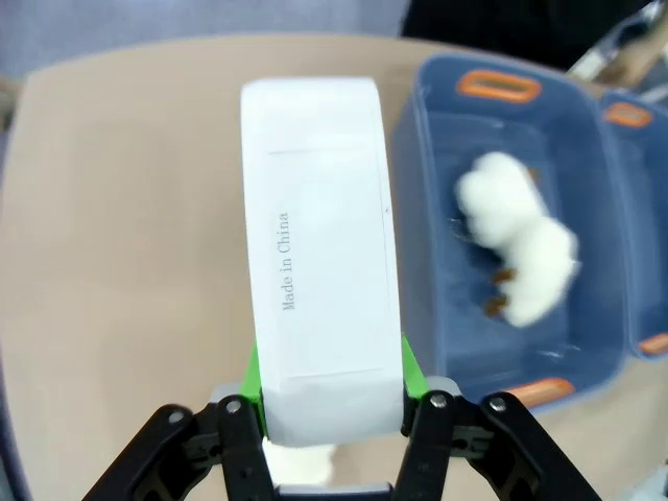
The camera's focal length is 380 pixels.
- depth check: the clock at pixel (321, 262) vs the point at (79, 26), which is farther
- The point at (79, 26) is farther.
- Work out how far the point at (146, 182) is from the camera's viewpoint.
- Roughly 0.312 m from the viewpoint.
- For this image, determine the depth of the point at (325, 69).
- Estimated at 0.351 m.
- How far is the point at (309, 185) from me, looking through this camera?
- Approximately 0.120 m.
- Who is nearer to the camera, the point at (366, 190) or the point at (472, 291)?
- The point at (366, 190) is closer.
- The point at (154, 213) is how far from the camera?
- I'd say 0.311 m.
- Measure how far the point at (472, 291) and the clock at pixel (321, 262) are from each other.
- Approximately 0.261 m.
